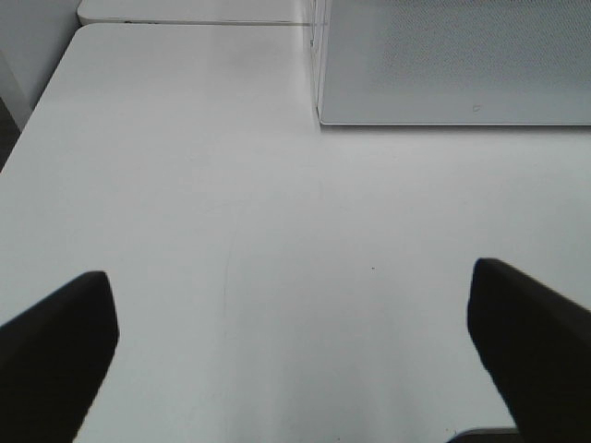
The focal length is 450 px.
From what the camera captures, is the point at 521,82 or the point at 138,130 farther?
the point at 138,130

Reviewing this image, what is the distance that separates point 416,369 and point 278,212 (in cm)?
19.6

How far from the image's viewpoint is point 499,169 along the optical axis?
1.685 feet

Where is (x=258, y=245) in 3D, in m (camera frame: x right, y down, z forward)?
(-0.035, 0.042, 0.441)

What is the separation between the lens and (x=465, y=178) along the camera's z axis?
19.81 inches

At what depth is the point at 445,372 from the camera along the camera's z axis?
36.7 cm

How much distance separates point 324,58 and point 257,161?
133 millimetres

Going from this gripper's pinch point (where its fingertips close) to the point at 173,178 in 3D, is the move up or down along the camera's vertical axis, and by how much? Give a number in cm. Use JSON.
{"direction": "up", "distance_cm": 5.6}

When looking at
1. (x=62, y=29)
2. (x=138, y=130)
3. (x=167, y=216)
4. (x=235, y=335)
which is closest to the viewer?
(x=235, y=335)

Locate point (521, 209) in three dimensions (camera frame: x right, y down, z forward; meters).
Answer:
(0.236, 0.008, 0.477)

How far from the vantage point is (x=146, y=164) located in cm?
50.7

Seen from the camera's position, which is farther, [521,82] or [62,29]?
[62,29]

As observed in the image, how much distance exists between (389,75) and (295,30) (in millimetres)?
267

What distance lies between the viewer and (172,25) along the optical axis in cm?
69.9

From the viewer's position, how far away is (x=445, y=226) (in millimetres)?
460

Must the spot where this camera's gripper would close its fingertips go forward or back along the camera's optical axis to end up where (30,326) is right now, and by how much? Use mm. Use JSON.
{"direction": "back", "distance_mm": 31}

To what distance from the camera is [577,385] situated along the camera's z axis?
0.082 m

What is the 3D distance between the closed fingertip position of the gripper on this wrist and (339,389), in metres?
0.264

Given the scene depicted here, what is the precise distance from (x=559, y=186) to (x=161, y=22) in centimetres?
59.1

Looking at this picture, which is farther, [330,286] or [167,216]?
[167,216]

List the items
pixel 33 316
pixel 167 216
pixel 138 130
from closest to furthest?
pixel 33 316, pixel 167 216, pixel 138 130

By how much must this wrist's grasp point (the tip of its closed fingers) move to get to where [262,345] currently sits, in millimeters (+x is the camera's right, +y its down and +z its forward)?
(-25, 87, 256)

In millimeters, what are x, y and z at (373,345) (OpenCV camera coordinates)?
(66, 120, 379)

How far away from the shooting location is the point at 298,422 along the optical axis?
1.114 feet

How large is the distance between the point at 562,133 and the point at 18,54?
65.6cm

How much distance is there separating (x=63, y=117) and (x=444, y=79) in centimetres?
44.6

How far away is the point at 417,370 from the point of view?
367 mm
